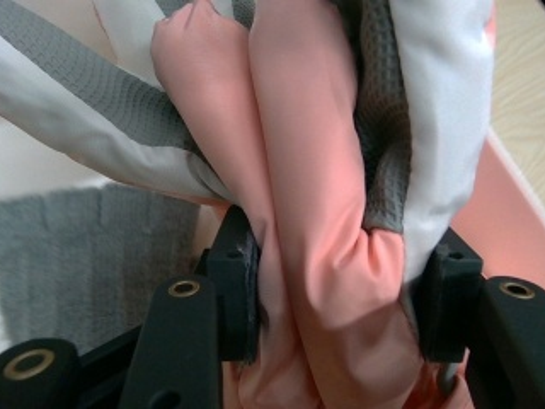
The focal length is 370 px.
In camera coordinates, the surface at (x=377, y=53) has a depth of 0.07 meters.
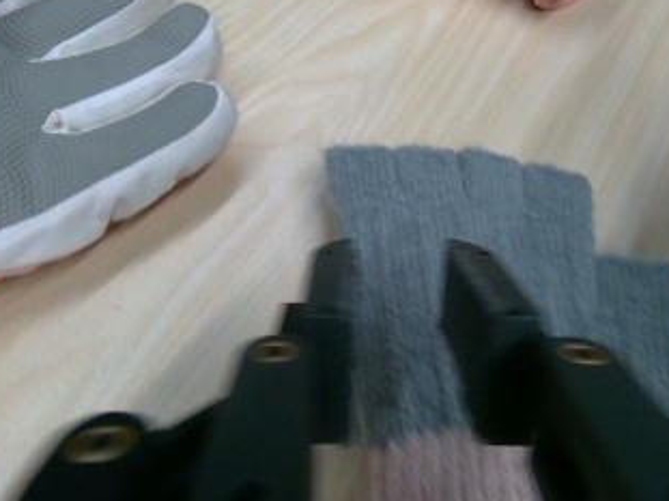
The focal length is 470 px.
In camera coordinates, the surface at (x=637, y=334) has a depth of 0.14 meters.
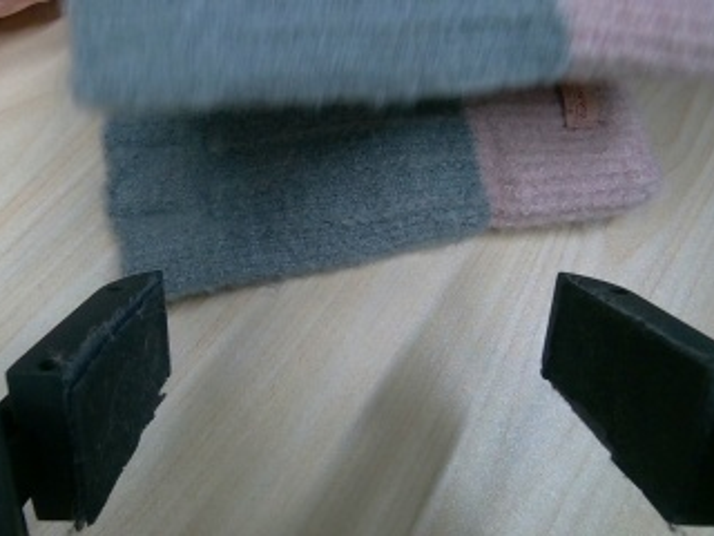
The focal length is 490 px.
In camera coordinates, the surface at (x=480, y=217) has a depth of 0.14 meters.
